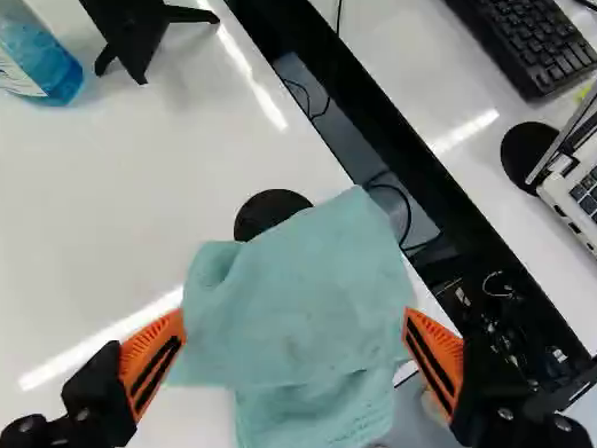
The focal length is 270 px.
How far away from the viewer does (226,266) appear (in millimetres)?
244

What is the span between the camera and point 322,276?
23.5 cm

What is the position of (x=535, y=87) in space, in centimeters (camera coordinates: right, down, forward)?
(25.3, -14.5, 31.2)

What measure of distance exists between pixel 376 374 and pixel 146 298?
22.5cm

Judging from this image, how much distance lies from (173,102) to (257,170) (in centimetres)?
12.6

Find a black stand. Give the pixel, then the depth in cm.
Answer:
[131, 15], 24.1 cm

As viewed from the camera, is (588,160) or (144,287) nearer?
(144,287)

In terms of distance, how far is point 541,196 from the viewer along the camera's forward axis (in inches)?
11.27

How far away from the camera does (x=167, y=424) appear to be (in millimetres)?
225

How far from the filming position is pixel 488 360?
11.1cm

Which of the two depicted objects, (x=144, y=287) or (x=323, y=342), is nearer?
(x=323, y=342)

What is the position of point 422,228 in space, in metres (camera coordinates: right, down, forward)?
(0.470, 0.021, 1.062)

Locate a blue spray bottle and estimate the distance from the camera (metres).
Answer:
(46, 67), 0.277 metres

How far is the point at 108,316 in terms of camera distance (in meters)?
0.251

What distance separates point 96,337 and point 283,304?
0.185 m

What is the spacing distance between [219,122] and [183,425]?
30.9 cm

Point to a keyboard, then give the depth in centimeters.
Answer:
(519,26), 33.3 centimeters

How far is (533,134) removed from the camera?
321 millimetres

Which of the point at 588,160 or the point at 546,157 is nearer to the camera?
the point at 546,157

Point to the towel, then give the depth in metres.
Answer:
(307, 303), 0.229 metres

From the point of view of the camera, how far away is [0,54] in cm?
24.1
